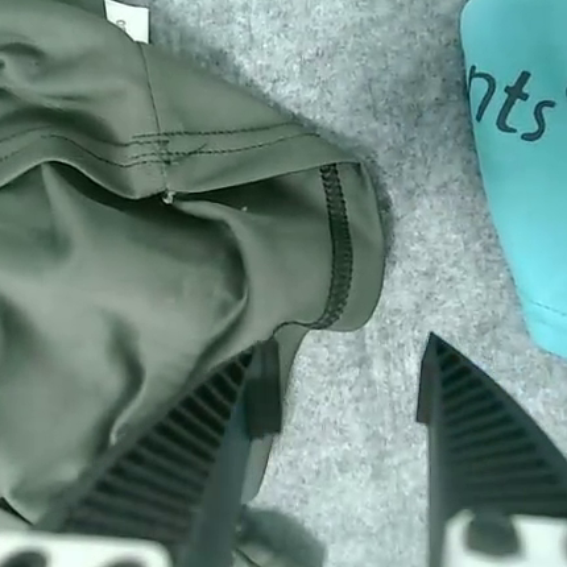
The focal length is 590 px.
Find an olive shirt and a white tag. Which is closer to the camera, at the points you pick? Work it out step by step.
Olive shirt: pixel (92, 282), depth ≈ 17.9 cm
White tag: pixel (127, 21), depth ≈ 20.2 cm
Comparison: 17.9 < 20.2
Answer: olive shirt
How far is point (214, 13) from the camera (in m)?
0.202
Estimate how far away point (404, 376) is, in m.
0.212
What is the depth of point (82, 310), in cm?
18.4
